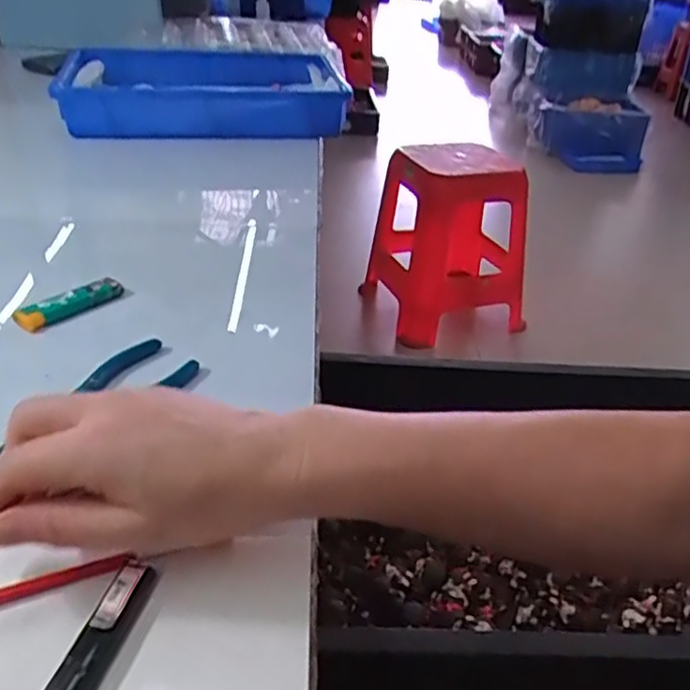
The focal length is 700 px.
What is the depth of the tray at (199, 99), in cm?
96.9
